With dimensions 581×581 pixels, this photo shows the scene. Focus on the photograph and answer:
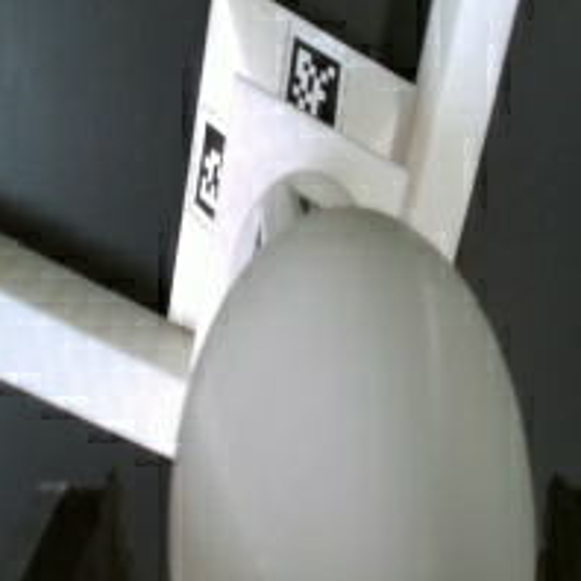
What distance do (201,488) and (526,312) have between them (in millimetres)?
197

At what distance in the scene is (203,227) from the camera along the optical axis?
0.192m

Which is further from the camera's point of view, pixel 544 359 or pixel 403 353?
pixel 544 359

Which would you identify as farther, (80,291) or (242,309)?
(80,291)

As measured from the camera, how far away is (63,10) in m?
0.186

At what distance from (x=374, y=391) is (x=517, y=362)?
0.188m

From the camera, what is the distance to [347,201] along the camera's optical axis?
0.132m

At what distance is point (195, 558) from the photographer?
0.229 feet

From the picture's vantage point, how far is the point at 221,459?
0.222 ft

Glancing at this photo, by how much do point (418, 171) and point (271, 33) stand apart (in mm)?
64

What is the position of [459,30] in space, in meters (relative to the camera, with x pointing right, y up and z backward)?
(0.061, 0.053, -0.165)

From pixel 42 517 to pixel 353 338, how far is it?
0.169 feet

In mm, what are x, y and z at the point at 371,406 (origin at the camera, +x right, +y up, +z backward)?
(11, -9, -64)

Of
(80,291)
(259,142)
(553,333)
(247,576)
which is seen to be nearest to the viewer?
(247,576)

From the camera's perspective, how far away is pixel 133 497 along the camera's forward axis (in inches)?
8.85

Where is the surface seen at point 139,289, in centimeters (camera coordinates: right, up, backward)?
(-6.7, 0.0, -20.7)

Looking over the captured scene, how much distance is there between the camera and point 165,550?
231mm

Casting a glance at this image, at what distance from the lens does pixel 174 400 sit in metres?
0.185

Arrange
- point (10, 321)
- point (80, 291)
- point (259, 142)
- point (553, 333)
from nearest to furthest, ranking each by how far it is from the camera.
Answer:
point (259, 142), point (10, 321), point (80, 291), point (553, 333)

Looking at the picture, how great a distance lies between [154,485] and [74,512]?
0.155 metres

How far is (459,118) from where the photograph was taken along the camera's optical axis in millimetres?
170

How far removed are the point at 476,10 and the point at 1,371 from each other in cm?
19.0

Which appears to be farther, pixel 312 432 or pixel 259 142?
pixel 259 142
